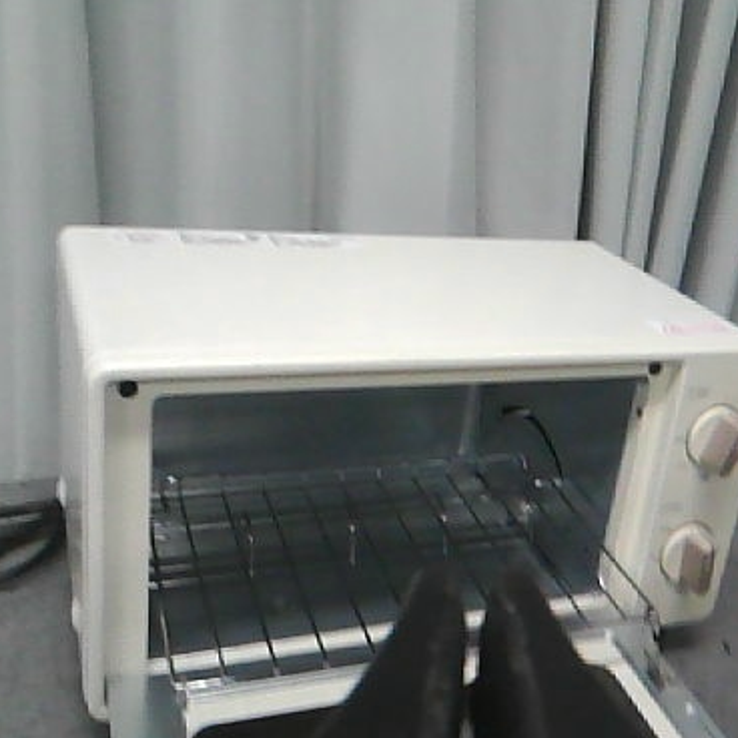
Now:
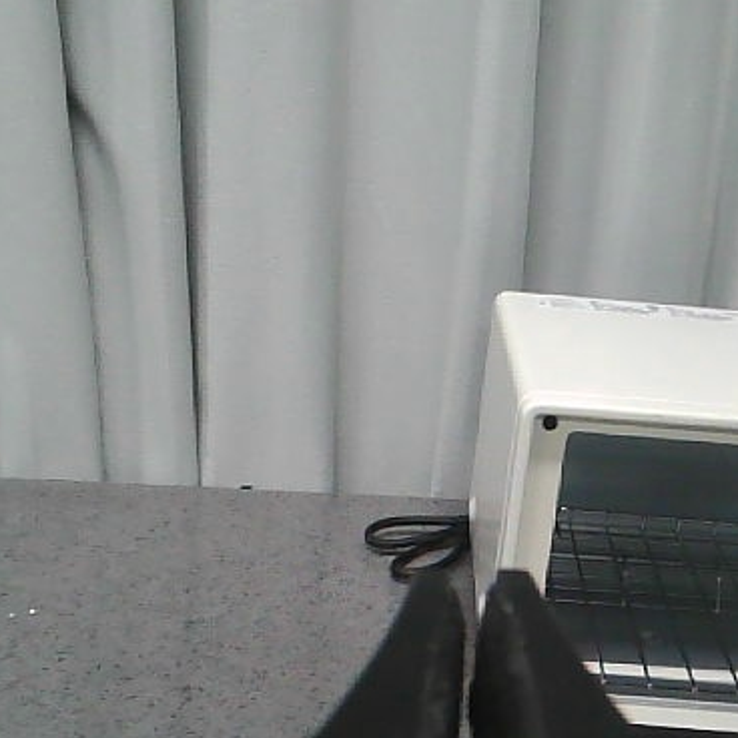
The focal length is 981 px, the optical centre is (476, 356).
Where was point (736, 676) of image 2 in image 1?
[368, 632]
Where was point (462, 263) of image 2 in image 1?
[19, 199]
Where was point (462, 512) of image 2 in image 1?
[53, 495]
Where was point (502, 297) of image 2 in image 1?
[66, 236]
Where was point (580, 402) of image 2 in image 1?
[163, 360]
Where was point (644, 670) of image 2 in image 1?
[269, 648]
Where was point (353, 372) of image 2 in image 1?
out of view
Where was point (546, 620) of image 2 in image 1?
on the gripper
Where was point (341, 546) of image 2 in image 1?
out of view
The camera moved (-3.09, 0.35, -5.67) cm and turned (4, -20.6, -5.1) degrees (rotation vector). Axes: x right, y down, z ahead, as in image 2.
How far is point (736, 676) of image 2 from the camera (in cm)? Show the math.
In image 1: (368, 632)
Lens distortion: small
With the camera's turn undone = (368, 632) rotated by (-4, 20.6, 5.1) degrees = (699, 720)
Shift in y = 720 - 676 = 44 px
Pixels from centre = 720 - 356 = 364 px
Depth = (focal length * move down - pixels from centre * move ahead) / shift = (981 * 0.35 - 364 * (-5.67)) / 44 = (343.35 - (-2063.88)) / 44 = 2407.23 / 44 = 54.7 cm
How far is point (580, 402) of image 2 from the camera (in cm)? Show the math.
In image 1: (163, 360)
Lens distortion: small
With the camera's turn undone = (163, 360) rotated by (-4, 20.6, 5.1) degrees = (523, 416)
Shift in x = 523 - 580 = -57 px
Pixels from centre = 523 - 476 = 47 px
Depth = (focal length * move right - pixels from centre * move ahead) / shift = (981 * (-3.09) - 47 * (-5.67)) / (-57) = (-3031.29 - (-266.49)) / (-57) = -2764.8 / (-57) = 48.5 cm
